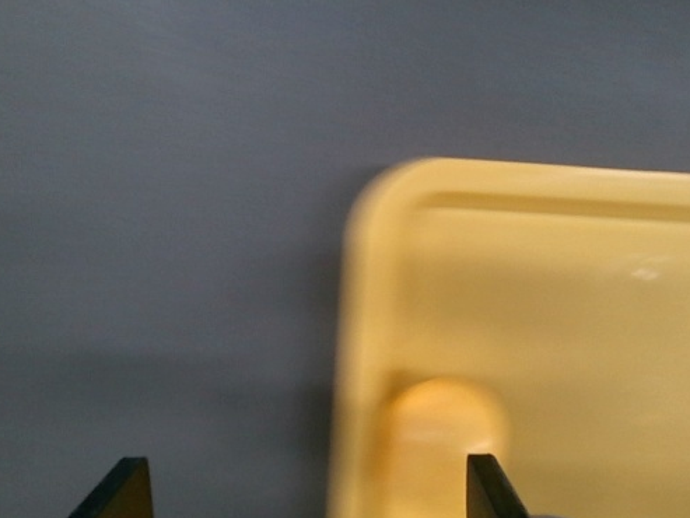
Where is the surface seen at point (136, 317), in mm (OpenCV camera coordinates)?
(-106, 30, 275)

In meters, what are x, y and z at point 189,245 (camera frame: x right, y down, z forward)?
(-0.077, -0.006, 0.268)

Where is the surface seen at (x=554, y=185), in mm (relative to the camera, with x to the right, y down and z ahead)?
(93, -32, 240)

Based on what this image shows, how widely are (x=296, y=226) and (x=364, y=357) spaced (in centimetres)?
7.2

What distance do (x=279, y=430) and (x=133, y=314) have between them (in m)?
0.098

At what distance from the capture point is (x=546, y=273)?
10.82 inches

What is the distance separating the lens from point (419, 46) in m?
0.254

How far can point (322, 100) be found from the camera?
257 mm

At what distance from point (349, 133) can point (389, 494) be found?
0.173 meters

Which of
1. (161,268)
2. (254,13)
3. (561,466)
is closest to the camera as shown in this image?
(254,13)

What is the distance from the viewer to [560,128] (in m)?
0.263

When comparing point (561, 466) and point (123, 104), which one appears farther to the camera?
point (561, 466)

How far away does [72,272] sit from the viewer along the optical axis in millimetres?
269

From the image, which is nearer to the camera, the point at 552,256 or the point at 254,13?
the point at 254,13

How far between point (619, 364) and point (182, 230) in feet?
0.779

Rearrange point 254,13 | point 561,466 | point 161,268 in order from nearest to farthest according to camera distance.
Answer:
point 254,13, point 161,268, point 561,466

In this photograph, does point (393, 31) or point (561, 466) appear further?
point (561, 466)

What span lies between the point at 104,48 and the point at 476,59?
17.1 cm

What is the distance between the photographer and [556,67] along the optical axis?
258 mm

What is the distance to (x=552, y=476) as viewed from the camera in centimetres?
29.8

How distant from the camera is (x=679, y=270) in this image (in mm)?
277

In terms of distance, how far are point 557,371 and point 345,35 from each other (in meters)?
0.200

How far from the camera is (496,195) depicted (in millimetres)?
246
